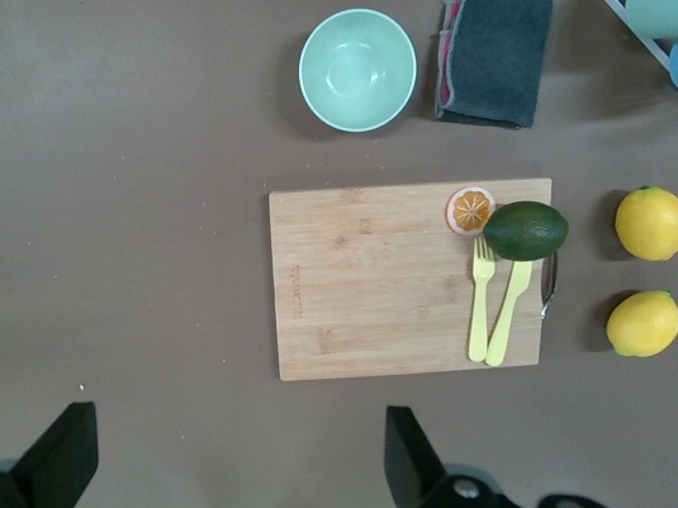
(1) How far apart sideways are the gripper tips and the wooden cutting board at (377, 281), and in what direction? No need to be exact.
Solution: 0.13 m right or so.
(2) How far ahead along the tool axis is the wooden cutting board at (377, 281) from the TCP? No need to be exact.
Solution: Something like 0.42 m.
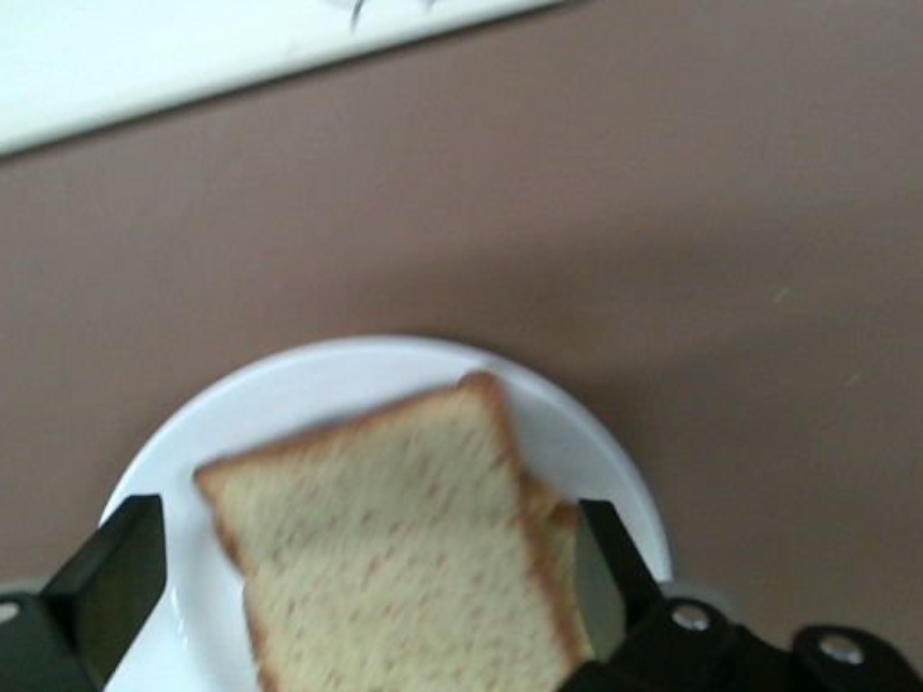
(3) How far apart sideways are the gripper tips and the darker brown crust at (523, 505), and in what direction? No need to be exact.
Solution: 0.05 m right or so.
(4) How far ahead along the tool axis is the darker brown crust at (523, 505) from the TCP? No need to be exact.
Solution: Something like 0.07 m.
